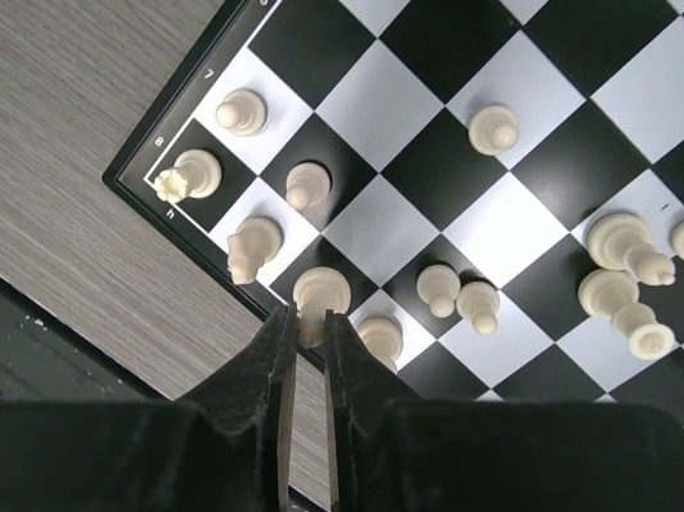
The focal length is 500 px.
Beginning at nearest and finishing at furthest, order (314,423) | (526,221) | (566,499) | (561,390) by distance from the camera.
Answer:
1. (566,499)
2. (526,221)
3. (561,390)
4. (314,423)

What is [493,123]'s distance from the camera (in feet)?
0.52

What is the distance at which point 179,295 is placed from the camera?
0.22m

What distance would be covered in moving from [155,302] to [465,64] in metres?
0.16

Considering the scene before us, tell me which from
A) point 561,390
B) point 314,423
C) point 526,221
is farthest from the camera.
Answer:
point 314,423

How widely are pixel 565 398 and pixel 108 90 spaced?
22.1 centimetres

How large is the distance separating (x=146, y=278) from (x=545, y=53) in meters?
0.18

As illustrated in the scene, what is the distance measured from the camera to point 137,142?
18.4cm

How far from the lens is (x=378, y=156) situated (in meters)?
0.18

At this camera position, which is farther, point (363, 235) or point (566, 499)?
point (363, 235)

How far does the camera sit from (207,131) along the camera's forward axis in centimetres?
17.9

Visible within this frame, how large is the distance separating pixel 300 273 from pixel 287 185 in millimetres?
36

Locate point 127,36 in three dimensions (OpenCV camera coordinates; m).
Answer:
(-0.082, -0.084, 0.186)

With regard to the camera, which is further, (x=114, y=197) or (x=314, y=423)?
(x=314, y=423)

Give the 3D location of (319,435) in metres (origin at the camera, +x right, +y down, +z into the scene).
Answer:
(-0.011, 0.088, 0.242)

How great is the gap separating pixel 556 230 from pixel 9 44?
0.22 m

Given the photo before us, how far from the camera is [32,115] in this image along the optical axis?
7.92 inches

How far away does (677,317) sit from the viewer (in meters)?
0.18

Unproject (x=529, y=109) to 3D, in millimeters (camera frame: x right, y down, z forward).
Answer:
(61, -48, 165)

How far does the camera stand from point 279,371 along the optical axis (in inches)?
3.71

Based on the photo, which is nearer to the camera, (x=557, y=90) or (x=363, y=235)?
(x=557, y=90)

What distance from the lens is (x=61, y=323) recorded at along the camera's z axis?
23.6 centimetres

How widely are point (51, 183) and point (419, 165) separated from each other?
158 millimetres
